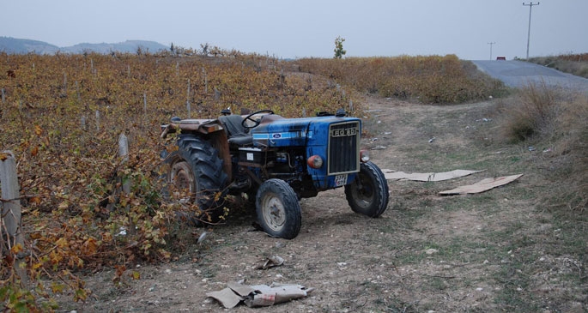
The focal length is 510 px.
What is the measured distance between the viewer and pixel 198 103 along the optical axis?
15594mm

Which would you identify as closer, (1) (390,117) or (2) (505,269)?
(2) (505,269)

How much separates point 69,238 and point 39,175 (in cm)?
97

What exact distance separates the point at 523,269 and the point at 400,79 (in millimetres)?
18400

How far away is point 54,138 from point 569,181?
806 centimetres

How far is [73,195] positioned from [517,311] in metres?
4.03

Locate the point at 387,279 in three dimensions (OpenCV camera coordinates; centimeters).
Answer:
(79, 104, 433)

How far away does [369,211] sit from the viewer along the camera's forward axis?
20.5 ft

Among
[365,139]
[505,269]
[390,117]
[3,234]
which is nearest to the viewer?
[3,234]

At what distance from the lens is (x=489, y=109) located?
14719 millimetres

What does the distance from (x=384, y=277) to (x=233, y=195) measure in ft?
8.88

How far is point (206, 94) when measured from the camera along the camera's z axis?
17.5 meters

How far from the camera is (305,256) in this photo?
5125 millimetres

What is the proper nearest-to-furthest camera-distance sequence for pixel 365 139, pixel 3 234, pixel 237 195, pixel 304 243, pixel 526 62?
pixel 3 234 → pixel 304 243 → pixel 237 195 → pixel 365 139 → pixel 526 62

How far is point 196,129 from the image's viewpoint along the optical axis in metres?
6.39

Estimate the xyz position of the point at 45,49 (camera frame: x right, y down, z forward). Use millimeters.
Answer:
(-13129, -5679, 27234)

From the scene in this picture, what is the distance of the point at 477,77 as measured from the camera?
2280 centimetres

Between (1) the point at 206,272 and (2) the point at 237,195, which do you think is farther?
(2) the point at 237,195

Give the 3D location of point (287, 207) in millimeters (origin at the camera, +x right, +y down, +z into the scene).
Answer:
(-73, 545, 5445)

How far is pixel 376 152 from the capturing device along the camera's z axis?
38.8 ft

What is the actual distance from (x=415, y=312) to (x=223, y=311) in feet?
4.64

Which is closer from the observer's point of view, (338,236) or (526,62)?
(338,236)

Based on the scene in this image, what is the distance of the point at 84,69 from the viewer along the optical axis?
68.4 ft
